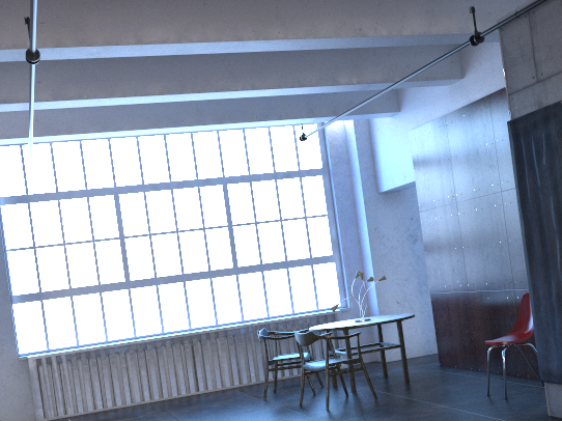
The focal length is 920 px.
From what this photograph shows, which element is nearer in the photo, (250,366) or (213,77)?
(213,77)

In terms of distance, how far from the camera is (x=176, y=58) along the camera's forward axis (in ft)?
32.1

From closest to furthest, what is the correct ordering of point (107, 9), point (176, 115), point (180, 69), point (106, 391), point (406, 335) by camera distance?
point (107, 9)
point (180, 69)
point (176, 115)
point (106, 391)
point (406, 335)

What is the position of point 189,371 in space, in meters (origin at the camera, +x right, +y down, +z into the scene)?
(-1.26, 2.23, 12.79)

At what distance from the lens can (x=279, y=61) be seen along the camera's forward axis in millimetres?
10062

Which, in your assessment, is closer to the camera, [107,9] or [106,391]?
[107,9]

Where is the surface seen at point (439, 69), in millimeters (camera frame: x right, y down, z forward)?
(1816, -1617, 10543)

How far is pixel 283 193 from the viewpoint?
13756mm

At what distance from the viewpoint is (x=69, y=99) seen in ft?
31.1

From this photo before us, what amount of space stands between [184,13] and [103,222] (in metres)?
5.80

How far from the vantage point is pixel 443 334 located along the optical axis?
1178 cm

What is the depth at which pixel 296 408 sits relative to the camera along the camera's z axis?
1009 centimetres

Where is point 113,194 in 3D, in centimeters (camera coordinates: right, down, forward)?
(-230, -21, 1313)

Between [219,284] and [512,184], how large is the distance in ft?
17.0

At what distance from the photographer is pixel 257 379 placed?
1304 cm

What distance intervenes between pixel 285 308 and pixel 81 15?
22.6 feet

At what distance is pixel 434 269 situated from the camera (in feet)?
38.8

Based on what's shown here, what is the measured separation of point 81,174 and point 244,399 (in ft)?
13.0

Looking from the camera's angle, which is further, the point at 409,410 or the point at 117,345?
the point at 117,345

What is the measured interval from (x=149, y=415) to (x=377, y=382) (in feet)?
9.22

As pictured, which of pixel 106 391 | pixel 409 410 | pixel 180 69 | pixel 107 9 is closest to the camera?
pixel 107 9

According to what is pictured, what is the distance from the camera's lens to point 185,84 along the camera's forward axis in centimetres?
977

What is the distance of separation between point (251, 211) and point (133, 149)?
186 centimetres
